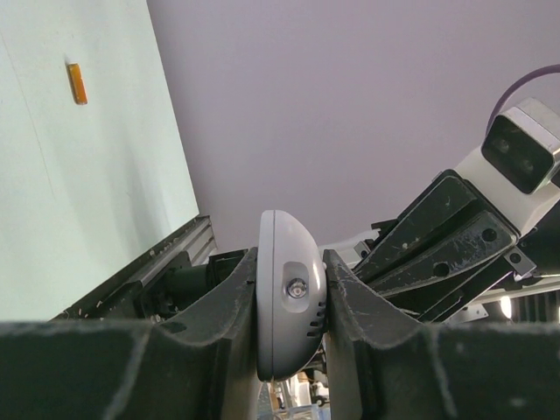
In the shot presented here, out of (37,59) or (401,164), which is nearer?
(37,59)

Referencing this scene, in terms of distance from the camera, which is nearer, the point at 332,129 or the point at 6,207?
the point at 6,207

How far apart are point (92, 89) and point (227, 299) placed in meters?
0.455

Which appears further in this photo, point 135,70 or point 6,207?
point 135,70

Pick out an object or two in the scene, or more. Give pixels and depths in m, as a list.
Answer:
- white remote control (287, 293): 0.098 m

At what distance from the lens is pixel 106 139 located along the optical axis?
46.9cm

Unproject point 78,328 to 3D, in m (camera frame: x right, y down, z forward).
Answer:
(-0.018, 0.011, 0.034)

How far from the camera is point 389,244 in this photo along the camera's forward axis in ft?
0.735

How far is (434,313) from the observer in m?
0.235

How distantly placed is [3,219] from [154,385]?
317 mm

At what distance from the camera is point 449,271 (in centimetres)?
21.0

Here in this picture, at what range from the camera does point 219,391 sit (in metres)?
0.064

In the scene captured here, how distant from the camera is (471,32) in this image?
2.435 ft

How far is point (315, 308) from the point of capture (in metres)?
0.099

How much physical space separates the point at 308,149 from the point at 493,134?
0.598 meters

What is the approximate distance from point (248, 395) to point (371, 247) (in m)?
0.193

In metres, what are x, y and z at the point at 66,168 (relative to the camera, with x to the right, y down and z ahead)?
(-0.210, -0.041, 0.382)

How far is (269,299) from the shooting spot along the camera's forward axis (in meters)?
0.097
